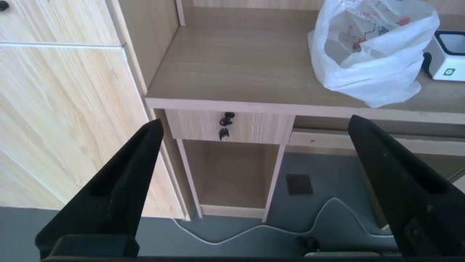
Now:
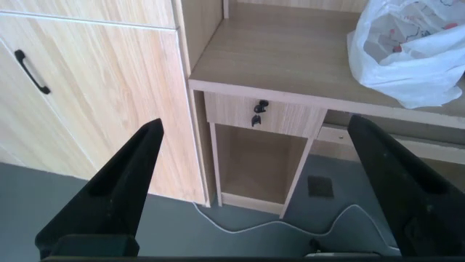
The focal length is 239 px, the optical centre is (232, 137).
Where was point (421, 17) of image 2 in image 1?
[376, 12]
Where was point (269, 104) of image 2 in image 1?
[235, 115]
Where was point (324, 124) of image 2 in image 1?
[294, 129]
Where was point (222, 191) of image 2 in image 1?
[201, 203]
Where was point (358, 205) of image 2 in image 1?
[337, 198]
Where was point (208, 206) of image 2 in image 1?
[188, 219]
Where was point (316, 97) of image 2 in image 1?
[282, 104]
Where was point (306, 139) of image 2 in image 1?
[278, 145]
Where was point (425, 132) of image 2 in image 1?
[391, 127]
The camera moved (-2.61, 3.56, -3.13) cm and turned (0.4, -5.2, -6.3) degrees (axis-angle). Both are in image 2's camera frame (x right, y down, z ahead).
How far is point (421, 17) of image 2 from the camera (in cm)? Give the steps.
Match in image 1: (376, 12)
Lens distortion: small
Corrected for the turn = (376, 12) rotated by (-0.4, 5.2, 6.3) degrees = (421, 25)
Disparity in y = 25 - 17 = 8 px, too small to triangulate
Depth by eye ≈ 57.3 cm
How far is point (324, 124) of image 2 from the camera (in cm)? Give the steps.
Match in image 1: (294, 129)
Lens distortion: small
Corrected for the turn = (294, 129) rotated by (-0.4, 5.2, 6.3) degrees = (318, 139)
Disparity in y = 139 - 124 = 15 px
Pixels from centre = 139 - 137 = 2 px
Depth = (focal length × move down - pixels from centre × move ahead) / disparity = (239 × 3.56 - 2 × (-3.13)) / 15 = (850.84 - (-6.26)) / 15 = 857.1 / 15 = 57.1 cm
